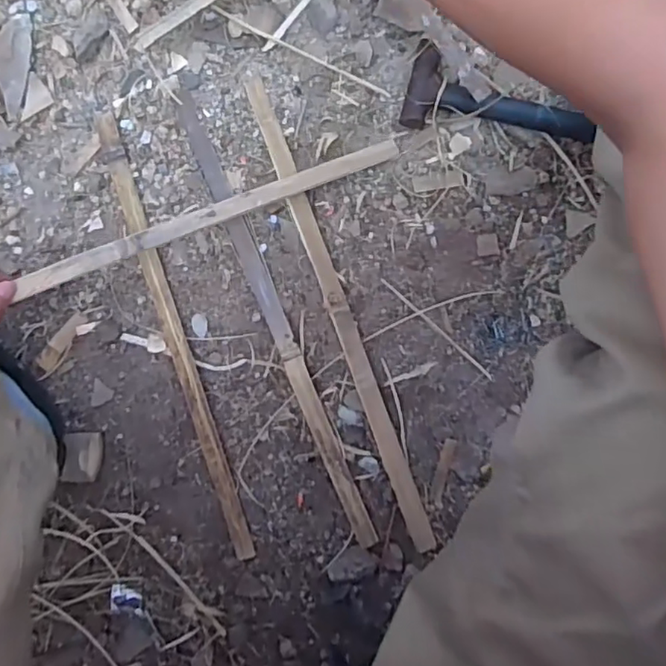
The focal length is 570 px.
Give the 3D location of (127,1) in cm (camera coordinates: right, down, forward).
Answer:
(-20.8, -33.7, 51.2)

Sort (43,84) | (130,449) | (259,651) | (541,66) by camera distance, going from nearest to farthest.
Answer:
(541,66)
(43,84)
(130,449)
(259,651)

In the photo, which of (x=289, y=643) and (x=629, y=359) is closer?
(x=629, y=359)

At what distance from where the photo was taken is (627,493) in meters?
0.274

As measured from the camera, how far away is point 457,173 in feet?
1.892

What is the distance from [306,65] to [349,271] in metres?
0.219

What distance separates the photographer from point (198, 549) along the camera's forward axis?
0.677 m

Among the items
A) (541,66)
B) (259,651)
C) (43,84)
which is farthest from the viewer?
(259,651)

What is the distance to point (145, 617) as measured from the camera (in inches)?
27.27

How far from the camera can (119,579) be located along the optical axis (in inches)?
26.37

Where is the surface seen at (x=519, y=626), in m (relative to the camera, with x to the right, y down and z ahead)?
(0.108, 0.164, 0.383)

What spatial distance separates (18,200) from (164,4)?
0.844ft

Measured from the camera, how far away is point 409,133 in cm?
56.5

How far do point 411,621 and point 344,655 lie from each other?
0.725 ft

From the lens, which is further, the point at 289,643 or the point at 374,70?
the point at 289,643

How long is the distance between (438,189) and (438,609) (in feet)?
1.201

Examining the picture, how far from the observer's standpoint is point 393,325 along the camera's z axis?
62.5 cm

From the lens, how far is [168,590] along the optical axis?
2.254ft

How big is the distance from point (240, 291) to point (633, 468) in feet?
1.390

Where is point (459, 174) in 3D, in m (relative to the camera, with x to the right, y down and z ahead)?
(0.131, -0.170, 0.577)

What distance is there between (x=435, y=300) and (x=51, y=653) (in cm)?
57.3

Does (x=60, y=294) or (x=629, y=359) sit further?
(x=60, y=294)

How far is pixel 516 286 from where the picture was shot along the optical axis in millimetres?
604
